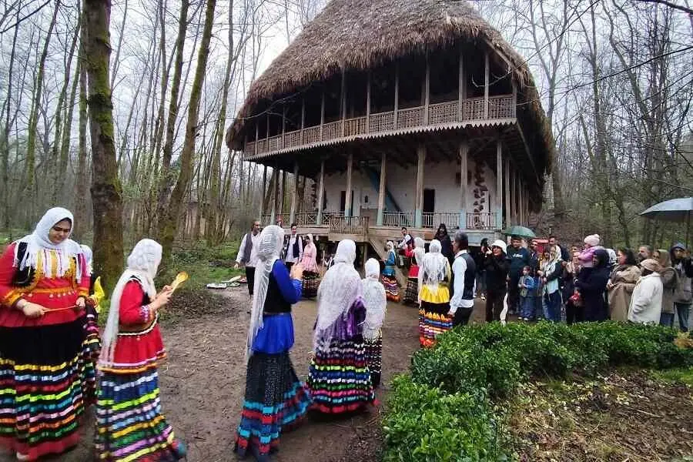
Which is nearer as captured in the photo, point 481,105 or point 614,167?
point 481,105

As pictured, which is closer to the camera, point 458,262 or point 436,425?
point 436,425

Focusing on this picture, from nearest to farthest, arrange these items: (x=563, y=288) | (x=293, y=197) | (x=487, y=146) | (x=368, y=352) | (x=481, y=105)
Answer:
(x=368, y=352)
(x=563, y=288)
(x=481, y=105)
(x=487, y=146)
(x=293, y=197)

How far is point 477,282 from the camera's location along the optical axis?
10375 millimetres

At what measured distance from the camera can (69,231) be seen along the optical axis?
272cm

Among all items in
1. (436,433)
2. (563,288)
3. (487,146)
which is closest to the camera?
(436,433)

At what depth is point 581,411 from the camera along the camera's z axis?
3113 mm

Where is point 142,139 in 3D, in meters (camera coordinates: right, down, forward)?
(-13.14, -5.89, 21.61)

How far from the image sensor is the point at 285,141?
15000 millimetres

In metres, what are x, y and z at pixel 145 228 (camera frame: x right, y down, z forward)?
(-7.55, -0.10, 12.60)

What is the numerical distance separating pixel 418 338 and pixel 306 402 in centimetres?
335

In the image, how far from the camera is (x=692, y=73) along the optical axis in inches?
150

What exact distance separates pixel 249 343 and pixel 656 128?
10279 mm

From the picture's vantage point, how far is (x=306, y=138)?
47.2ft

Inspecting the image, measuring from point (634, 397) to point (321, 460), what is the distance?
3.28 meters

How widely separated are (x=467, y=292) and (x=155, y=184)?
35.5 feet

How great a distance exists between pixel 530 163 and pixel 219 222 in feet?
59.7

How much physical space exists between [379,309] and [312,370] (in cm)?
89

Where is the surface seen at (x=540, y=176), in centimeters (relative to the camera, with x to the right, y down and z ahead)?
(1187, -332, 2045)

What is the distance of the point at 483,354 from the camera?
3205 mm

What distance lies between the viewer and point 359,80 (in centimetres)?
1424

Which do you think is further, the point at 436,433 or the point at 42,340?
the point at 42,340

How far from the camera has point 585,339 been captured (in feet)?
13.5
